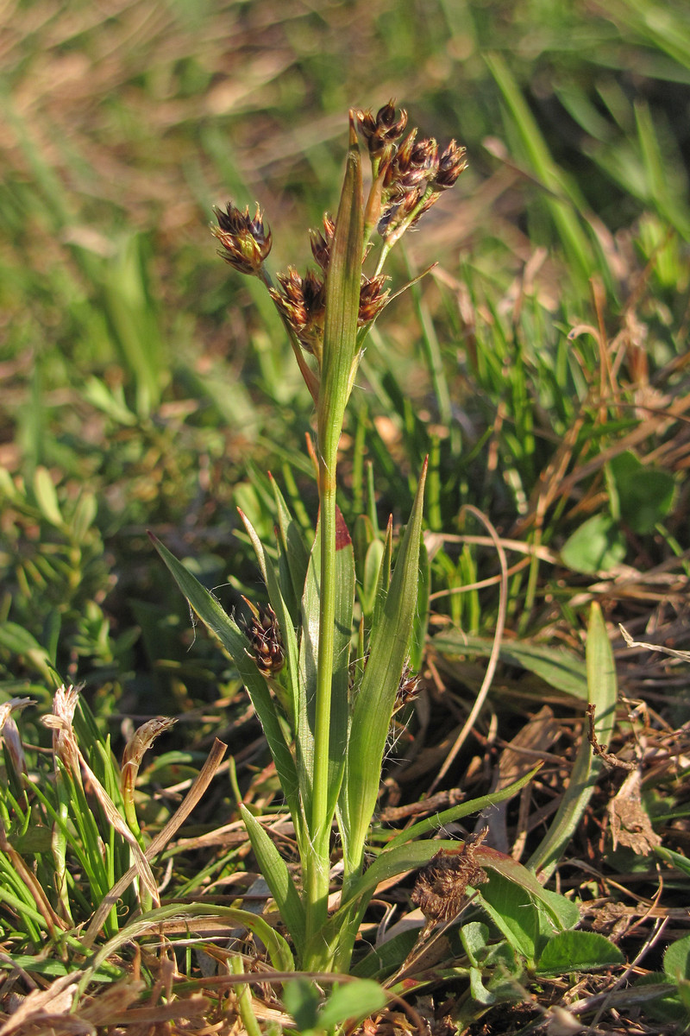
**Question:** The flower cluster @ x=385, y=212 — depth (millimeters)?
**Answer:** 142 millimeters

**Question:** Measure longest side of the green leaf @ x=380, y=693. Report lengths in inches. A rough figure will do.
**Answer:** 2 inches

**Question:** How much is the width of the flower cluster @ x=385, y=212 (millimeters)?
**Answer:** 29 millimeters

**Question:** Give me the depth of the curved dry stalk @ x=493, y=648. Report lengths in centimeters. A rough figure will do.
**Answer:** 19 centimeters

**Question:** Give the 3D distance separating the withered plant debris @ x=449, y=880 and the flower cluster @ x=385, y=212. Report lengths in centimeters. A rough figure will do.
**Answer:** 9 centimeters

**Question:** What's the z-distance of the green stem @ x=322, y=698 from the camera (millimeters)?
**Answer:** 143 millimeters

